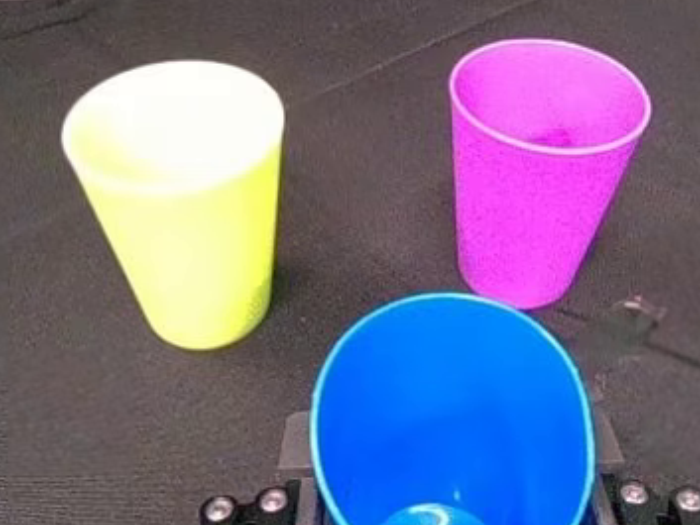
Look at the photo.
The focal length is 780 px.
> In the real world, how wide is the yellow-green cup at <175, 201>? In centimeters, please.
5.6 centimeters
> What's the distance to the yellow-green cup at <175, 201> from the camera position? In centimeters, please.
20.8 centimeters
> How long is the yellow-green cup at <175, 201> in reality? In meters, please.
0.094 meters
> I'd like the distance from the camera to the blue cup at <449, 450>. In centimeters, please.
19.6 centimeters
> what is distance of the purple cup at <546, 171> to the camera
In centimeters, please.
23.4 centimeters
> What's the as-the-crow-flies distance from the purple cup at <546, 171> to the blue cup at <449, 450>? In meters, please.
0.087 meters
